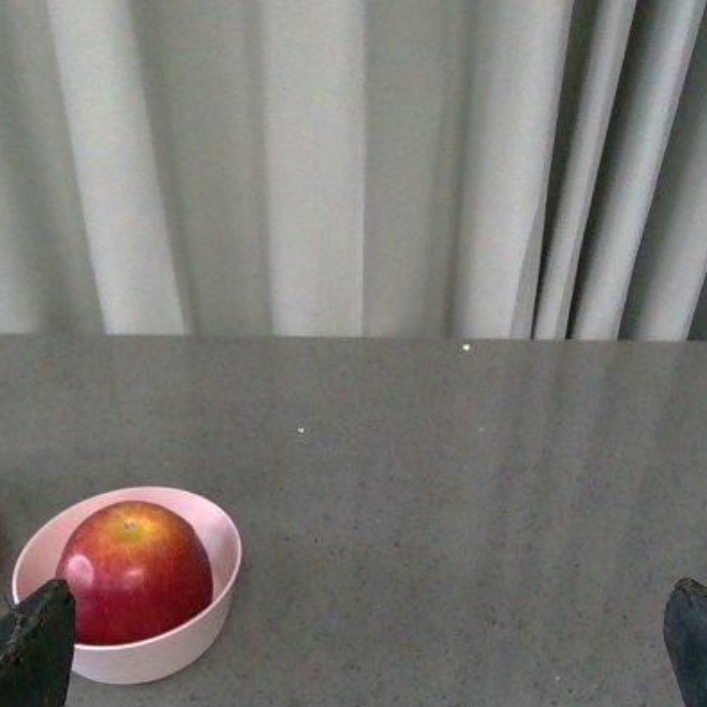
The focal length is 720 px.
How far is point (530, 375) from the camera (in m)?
0.659
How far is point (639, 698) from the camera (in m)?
0.362
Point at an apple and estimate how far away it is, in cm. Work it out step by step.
Pixel: (133, 564)
Edge pixels: (112, 504), (154, 636)
Size in the image = √((154 - 112)² + (636 - 504)²) = 139 px
Physical size ≈ 7.2 cm
Depth = focal length × physical size / size in the image = 720 × 7.2 / 139 = 37.3 cm
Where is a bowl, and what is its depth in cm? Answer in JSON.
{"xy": [149, 659], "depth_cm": 35.7}
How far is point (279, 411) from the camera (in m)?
0.604
